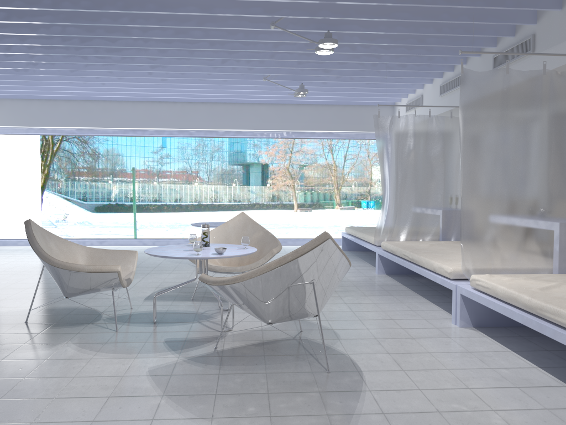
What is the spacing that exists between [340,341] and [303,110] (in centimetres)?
584

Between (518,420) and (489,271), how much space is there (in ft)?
5.21

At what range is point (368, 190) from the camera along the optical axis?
1038 cm

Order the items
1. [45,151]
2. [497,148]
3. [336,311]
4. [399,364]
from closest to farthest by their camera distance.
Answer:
[399,364] → [497,148] → [336,311] → [45,151]

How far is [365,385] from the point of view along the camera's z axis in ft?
8.08

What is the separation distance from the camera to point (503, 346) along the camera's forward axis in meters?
3.11

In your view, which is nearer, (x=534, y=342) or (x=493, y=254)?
(x=534, y=342)

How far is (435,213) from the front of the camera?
580cm

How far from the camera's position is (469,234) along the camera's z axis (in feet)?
11.7

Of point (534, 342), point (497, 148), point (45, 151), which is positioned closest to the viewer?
point (534, 342)

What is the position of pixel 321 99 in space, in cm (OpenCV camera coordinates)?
(63, -185, 806)

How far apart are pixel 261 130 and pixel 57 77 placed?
3280 mm

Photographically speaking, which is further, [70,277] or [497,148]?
[497,148]

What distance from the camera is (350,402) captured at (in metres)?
2.28

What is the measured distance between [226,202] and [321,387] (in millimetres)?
7935

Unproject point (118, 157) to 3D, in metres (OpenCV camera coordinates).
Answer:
(-3.36, -1.12, 9.98)

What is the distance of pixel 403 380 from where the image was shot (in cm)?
254

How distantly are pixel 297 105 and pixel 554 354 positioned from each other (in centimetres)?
624

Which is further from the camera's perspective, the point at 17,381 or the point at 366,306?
the point at 366,306

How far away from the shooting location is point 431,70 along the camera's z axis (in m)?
6.05

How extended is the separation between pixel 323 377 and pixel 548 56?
11.1ft

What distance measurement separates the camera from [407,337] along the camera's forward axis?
327 centimetres

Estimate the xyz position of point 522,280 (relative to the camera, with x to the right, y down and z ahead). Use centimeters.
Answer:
(156, 44, 318)
